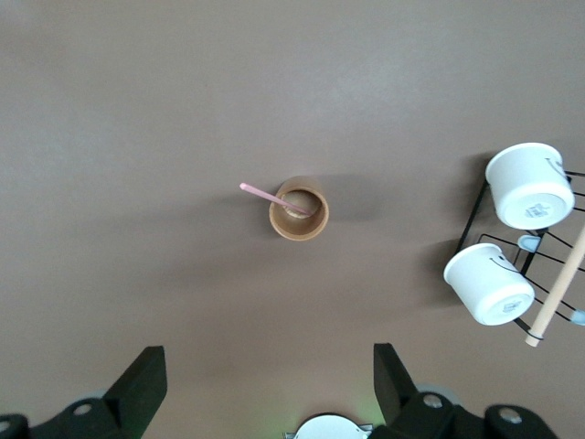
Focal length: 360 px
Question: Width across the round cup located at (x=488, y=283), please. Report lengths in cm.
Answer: 11.5 cm

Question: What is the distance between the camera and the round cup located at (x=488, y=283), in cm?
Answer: 47.8 cm

